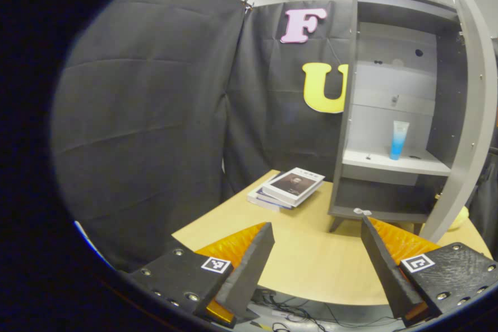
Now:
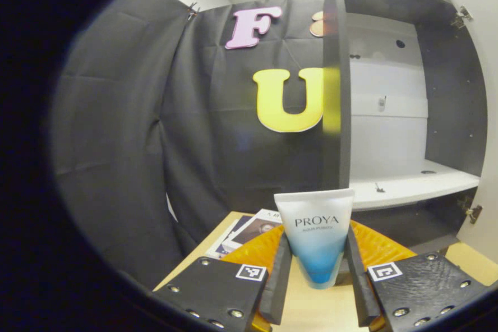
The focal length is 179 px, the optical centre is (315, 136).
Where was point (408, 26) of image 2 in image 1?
[430, 36]
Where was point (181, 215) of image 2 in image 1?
[230, 170]
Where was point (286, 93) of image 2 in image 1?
[327, 83]
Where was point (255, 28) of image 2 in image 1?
[304, 27]
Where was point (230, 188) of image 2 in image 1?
[275, 150]
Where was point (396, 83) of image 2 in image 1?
[409, 86]
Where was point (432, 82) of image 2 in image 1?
[439, 88]
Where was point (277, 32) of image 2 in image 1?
[323, 31]
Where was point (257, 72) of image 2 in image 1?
[305, 64]
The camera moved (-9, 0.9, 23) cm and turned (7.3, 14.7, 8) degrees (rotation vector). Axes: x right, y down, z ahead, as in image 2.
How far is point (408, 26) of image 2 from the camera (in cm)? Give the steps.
In image 1: (430, 36)
Lens distortion: too large to triangulate
Depth by eye: about 53.2 cm
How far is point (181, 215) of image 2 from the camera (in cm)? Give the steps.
In image 1: (230, 170)
Lens distortion: too large to triangulate
Depth by eye: about 68.4 cm
